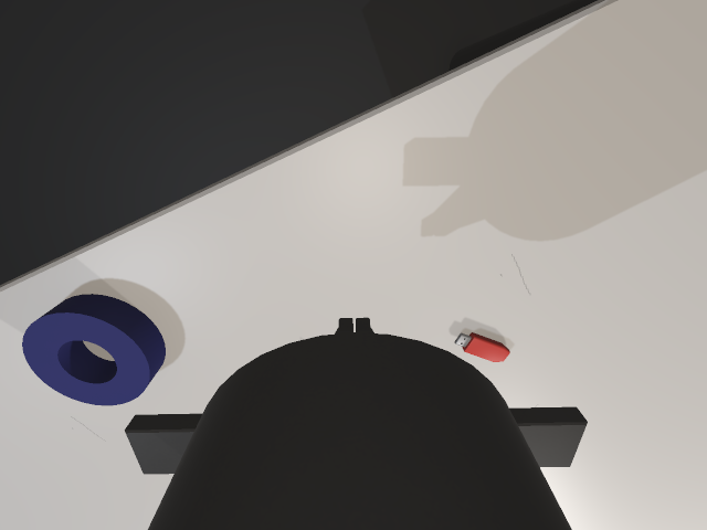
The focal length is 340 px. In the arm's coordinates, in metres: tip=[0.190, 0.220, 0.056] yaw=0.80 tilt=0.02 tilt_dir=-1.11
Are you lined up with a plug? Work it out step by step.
Plug: at (483, 347)
Where the gripper would land: (353, 274)
Gap right in the image ≈ 0.077 m
Gap up in the image ≈ -0.048 m
Image right, in the arm's axes = (cos(yaw), sin(yaw)) = (cos(0.80), sin(0.80)) = (0.697, 0.717)
Image up, in the arm's axes = (-sin(yaw), cos(yaw)) = (-0.717, 0.697)
Move = gap right × image right + gap up × image up = 0.077 × (0.697, 0.717) + (-0.048) × (-0.717, 0.697) = (0.088, 0.022) m
Goal = tip + move = (0.190, 0.220) + (0.088, 0.022) = (0.278, 0.242) m
Distance to move = √(0.088² + 0.022²) = 0.091 m
Lined up (within 0.02 m)? 0.091 ≥ 0.02, so no
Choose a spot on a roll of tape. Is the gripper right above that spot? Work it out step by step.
Roll of tape: at (85, 367)
Where the gripper would land: (353, 274)
Gap right in the image ≈ -0.163 m
Gap up in the image ≈ -0.056 m
Image right, in the arm's axes = (cos(yaw), sin(yaw)) = (cos(0.80), sin(0.80)) = (0.697, 0.717)
Image up, in the arm's axes = (-sin(yaw), cos(yaw)) = (-0.717, 0.697)
Move = gap right × image right + gap up × image up = -0.163 × (0.697, 0.717) + (-0.056) × (-0.717, 0.697) = (-0.073, -0.156) m
Goal = tip + move = (0.190, 0.220) + (-0.073, -0.156) = (0.117, 0.064) m
Distance to move = √((-0.073)² + (-0.156)²) = 0.172 m
Lined up (within 0.02 m)? 0.172 ≥ 0.02, so no
